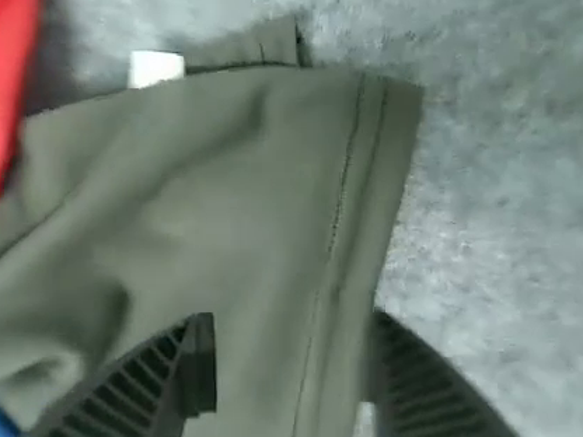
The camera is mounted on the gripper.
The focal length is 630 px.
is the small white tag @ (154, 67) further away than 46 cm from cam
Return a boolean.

false

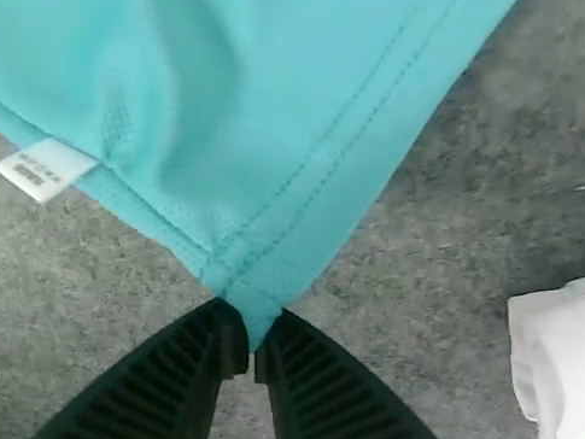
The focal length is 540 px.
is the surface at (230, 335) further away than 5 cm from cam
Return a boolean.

true

